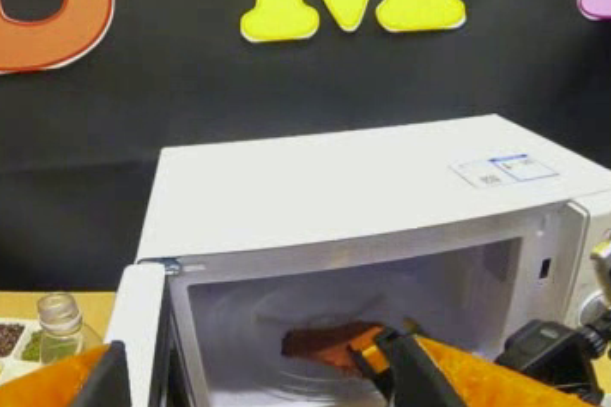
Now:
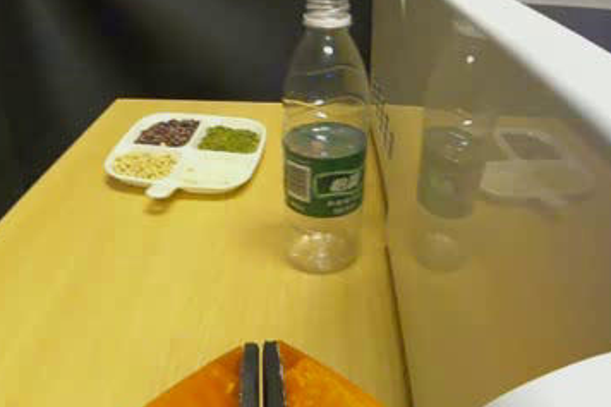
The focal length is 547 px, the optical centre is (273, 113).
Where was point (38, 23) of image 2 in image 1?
out of view
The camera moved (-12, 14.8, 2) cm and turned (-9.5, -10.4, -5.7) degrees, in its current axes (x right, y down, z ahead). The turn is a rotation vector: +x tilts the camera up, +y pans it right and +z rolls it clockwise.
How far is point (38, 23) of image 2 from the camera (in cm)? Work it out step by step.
In image 1: out of view, so can't triangulate
Depth by eye ~ 70.9 cm
